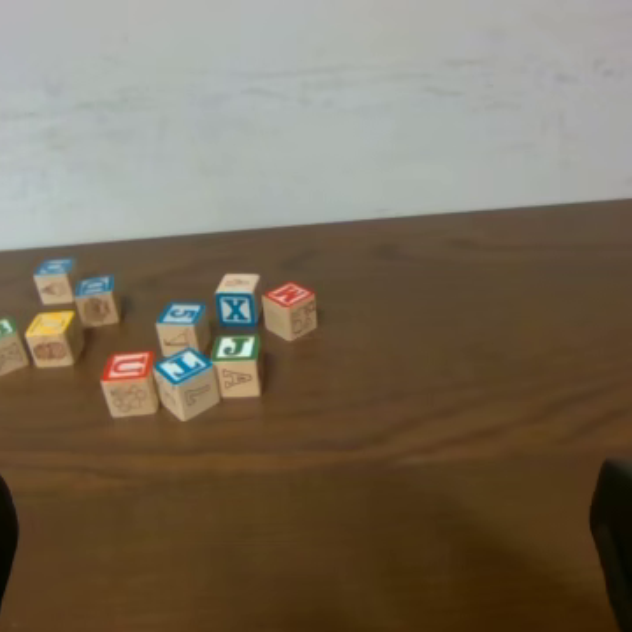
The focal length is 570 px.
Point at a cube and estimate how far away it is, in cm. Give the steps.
Pixel: (185, 371)
Edge pixels: (173, 357), (201, 412)
Size in the image = sqrt((201 - 173)^2 + (412 - 357)^2) = 62 px
Actual size: about 3.9 cm
Depth = focal length * actual size / size in the image = 570 * 3.9 / 62 = 35.9 cm
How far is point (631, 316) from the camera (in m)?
0.425
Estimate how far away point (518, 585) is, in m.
0.252
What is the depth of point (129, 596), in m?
0.264
